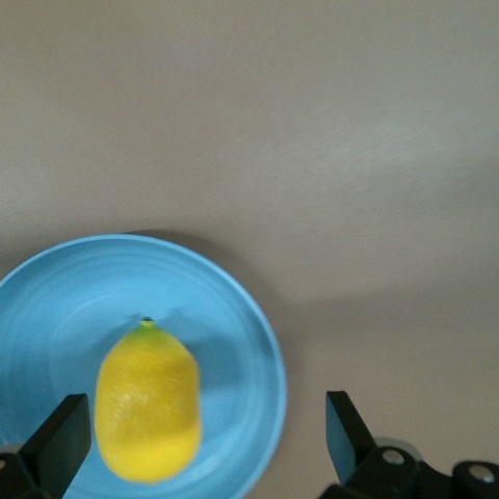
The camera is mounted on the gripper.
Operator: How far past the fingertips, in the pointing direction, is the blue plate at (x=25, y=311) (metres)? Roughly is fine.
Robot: 0.09
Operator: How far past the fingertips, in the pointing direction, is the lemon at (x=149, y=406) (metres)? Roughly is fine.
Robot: 0.04
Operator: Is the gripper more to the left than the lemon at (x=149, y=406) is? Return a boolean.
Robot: False
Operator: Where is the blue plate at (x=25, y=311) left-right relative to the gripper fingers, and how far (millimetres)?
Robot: left by 119
